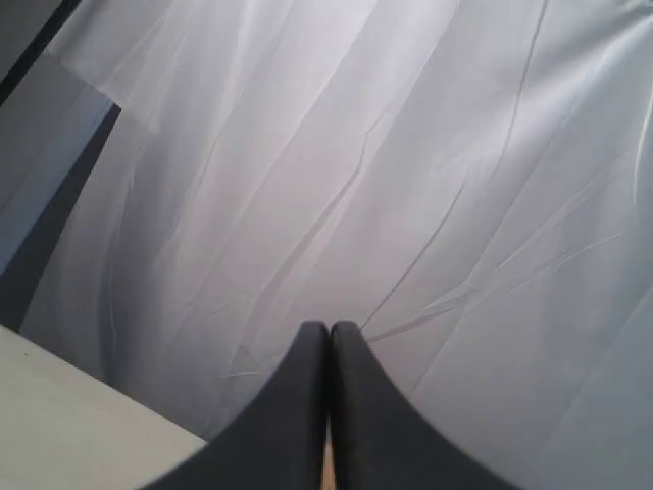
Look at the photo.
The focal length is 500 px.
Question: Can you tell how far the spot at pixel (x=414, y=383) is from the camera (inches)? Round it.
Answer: About 35 inches

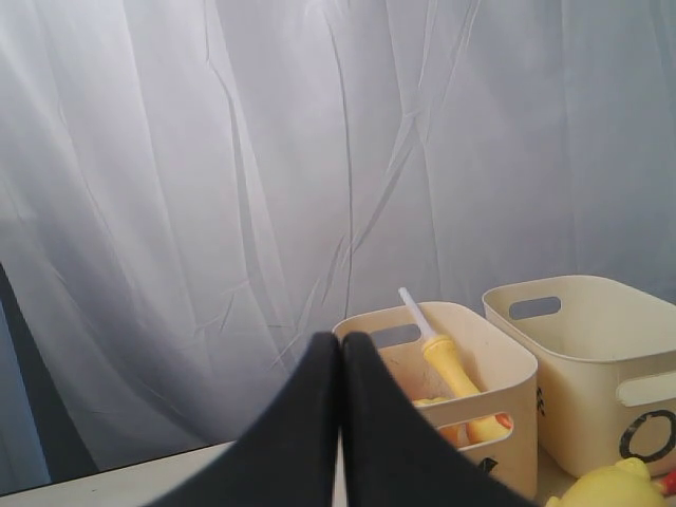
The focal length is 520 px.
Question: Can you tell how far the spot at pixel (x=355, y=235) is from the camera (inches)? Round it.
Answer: About 34 inches

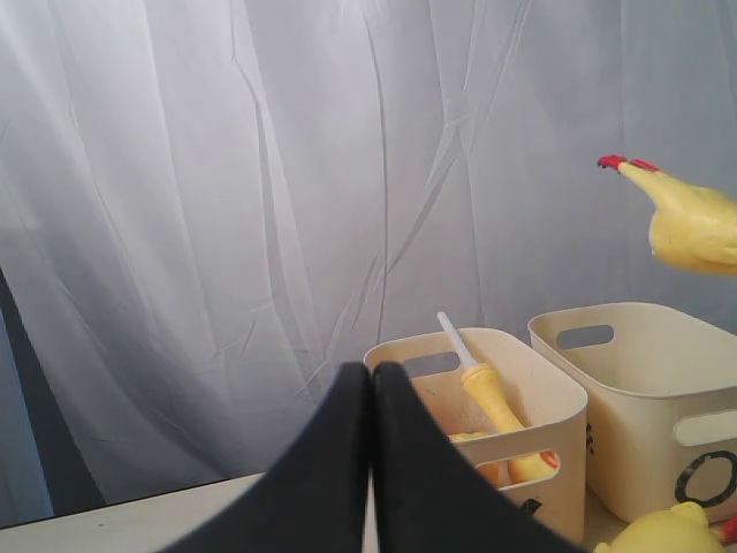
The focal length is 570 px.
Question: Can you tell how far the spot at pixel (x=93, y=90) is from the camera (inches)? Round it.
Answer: About 29 inches

